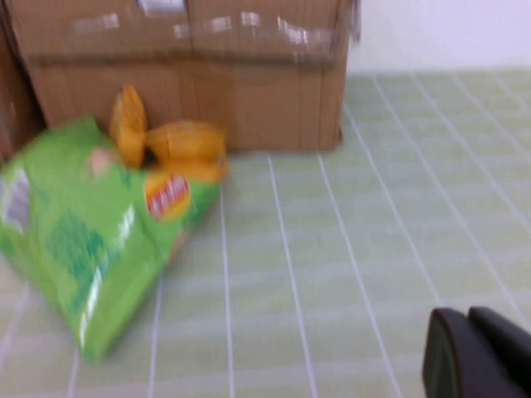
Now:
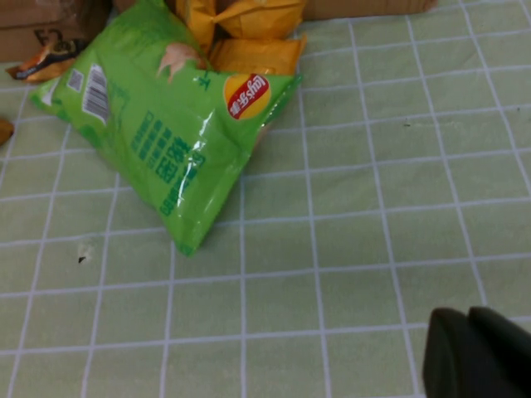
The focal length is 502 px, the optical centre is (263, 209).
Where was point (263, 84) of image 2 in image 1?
[183, 186]
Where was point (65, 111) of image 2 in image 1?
out of view
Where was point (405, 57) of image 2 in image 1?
[317, 184]
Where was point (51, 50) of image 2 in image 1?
out of view
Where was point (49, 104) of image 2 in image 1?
out of view
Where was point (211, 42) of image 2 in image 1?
[140, 163]
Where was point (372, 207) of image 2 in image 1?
[290, 311]
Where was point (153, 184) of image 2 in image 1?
[62, 282]
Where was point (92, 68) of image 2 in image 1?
[18, 175]
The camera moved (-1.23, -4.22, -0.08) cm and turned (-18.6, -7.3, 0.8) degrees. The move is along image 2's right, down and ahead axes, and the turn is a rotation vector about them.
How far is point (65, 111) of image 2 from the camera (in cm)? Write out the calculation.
In image 1: out of view, so can't triangulate
Depth by eye ~ 40.0 cm
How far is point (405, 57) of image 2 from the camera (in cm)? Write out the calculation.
In image 1: (317, 184)
Lens distortion: small
Without the rotation = (317, 184) rotated by (18.6, 7.3, -0.8) degrees = (389, 7)
Disparity in y = 7 - 57 = -50 px
Pixels from centre = 7 - 209 = -202 px
Depth = (focal length * move down - pixels from centre * move ahead) / disparity = (502 * (-4.22) - (-202) * (-0.08)) / (-50) = (-2118.44 - 16.16) / (-50) = -2134.6 / (-50) = 42.7 cm
